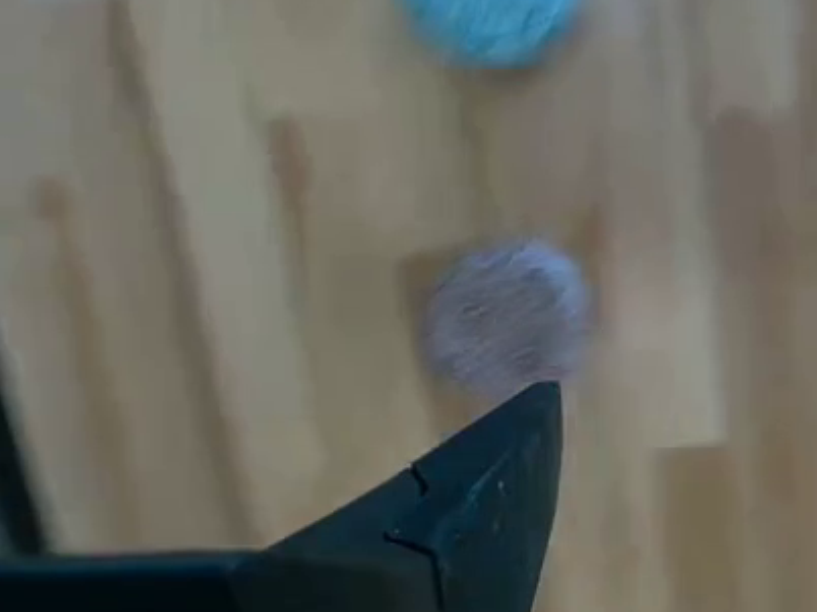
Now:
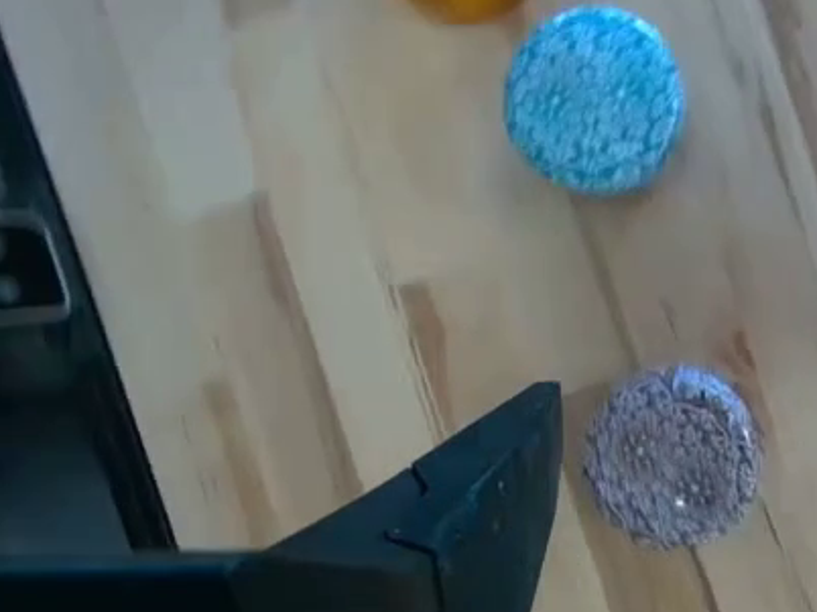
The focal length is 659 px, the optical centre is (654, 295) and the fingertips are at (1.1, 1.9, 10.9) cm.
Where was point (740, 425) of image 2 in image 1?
[576, 301]
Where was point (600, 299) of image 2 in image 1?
[465, 168]
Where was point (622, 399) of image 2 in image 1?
[469, 264]
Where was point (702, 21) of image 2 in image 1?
out of view
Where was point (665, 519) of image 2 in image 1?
[492, 373]
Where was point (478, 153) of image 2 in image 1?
out of view
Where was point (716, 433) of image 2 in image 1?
[552, 305]
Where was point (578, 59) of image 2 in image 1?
out of view
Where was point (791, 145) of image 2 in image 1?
[670, 57]
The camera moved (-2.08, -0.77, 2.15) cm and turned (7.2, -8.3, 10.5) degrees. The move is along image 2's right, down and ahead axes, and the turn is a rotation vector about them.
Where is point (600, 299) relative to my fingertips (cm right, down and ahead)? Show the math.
Match in image 1: (465, 168)
Lens distortion: small
Corrected for the turn = (465, 168) rotated by (-7.2, 8.3, -10.5) degrees = (555, 281)
Shift in x = 555 - 600 = -45 px
Pixels from centre = 555 - 654 = -99 px
Depth = (focal length · move right - pixels from centre · move ahead) / shift = (659 · (-2.08) - (-99) · 2.15) / (-45) = (-1370.72 - (-212.85)) / (-45) = -1157.87 / (-45) = 25.7 cm
Right of the camera = (x - centre x) · depth / focal length = (600 - 654) · 25.7 / 659 = -2.1 cm
Down from the camera = (y - centre y) · depth / focal length = (299 - 295) · 25.7 / 659 = 0.2 cm
From the fingertips = (right, down, depth) - fingertips = (-2.1, 0.2, 25.7) - (1.1, 1.9, 10.9) = (-3.2, -1.7, 14.8) cm
Between the fingers? no
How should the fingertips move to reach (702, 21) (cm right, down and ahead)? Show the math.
Match in image 1: out of view, so can't triangulate
Depth ≈ 25.4 cm
Right of the camera = (x - centre x) · depth / focal length = (702 - 654) · 25.4 / 659 = 1.9 cm
Down from the camera = (y - centre y) · depth / focal length = (21 - 295) · 25.4 / 659 = -10.6 cm
From the fingertips = (right, down, depth) - fingertips = (1.9, -10.6, 25.4) - (1.1, 1.9, 10.9) = (0.8, -12.5, 14.5) cm
Between the fingers? no
